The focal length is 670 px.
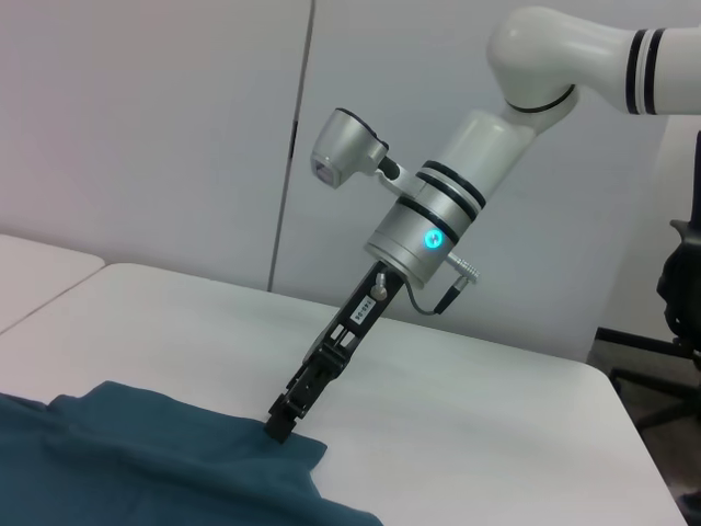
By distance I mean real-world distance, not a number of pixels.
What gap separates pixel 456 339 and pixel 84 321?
0.39 m

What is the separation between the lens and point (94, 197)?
30.75 inches

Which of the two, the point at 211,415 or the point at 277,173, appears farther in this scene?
the point at 277,173

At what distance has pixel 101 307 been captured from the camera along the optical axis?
26.24 inches

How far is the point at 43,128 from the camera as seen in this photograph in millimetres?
762

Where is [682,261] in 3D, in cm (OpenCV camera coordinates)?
(93.4, -1.6, 185.7)

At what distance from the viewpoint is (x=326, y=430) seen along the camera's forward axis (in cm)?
53.5

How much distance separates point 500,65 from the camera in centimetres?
45.1

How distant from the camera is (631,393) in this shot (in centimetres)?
237.3

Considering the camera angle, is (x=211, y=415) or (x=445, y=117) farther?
(x=445, y=117)

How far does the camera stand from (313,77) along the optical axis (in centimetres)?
70.4

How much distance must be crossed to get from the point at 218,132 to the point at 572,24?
1.367 ft

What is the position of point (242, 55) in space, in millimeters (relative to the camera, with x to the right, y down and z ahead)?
(-106, -223, 706)

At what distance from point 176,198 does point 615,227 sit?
0.49 meters

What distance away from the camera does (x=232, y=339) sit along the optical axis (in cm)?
65.2

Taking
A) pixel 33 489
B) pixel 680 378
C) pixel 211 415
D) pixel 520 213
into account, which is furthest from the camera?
pixel 680 378

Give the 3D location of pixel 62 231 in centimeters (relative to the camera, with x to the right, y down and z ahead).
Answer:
(-33.3, -4.2, 80.0)

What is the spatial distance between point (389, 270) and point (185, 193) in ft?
1.24

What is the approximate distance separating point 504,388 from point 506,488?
164mm

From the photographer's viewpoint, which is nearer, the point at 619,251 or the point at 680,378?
the point at 619,251

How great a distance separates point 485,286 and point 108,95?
0.47 metres

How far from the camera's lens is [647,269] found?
2419 millimetres

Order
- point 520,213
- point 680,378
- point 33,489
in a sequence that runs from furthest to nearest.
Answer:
point 680,378 > point 520,213 > point 33,489
